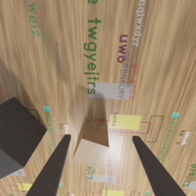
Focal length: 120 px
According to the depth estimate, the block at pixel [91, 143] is 13.5cm from the camera.
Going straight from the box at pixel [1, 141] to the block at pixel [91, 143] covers 9.4cm.
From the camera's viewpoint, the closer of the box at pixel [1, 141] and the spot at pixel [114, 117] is the box at pixel [1, 141].
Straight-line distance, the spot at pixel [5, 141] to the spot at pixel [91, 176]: 17.0cm.
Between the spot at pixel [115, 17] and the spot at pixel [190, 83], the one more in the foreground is the spot at pixel [115, 17].
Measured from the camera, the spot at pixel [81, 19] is 12.2cm away.
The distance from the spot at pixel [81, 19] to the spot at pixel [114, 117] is 12.6cm.
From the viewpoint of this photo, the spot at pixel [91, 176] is 22.5cm away.
